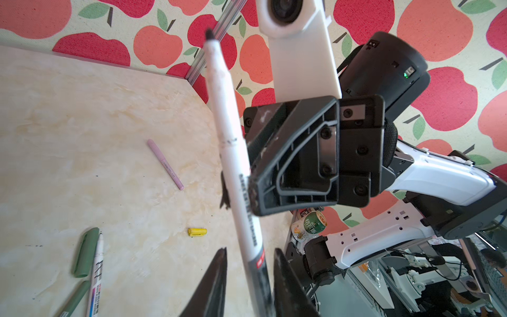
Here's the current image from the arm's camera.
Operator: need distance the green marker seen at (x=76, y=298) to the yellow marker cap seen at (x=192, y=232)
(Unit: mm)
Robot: 176 millimetres
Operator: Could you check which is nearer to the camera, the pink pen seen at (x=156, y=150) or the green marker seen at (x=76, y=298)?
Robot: The green marker
